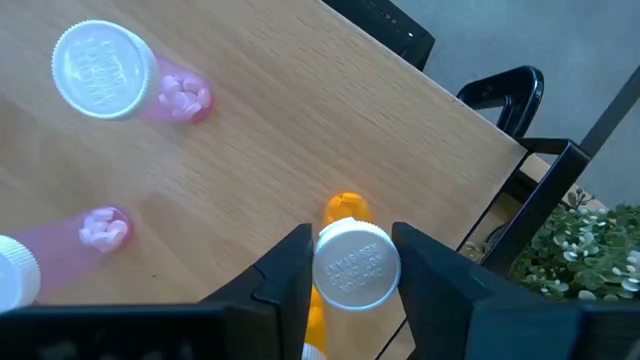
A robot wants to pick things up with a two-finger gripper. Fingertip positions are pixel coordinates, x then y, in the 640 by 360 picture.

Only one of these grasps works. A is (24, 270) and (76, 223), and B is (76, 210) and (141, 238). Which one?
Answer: B

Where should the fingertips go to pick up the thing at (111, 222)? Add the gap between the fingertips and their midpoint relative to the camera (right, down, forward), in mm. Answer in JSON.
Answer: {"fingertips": [[83, 254], [134, 198]], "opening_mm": 38, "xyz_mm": [-104, 22, 153]}

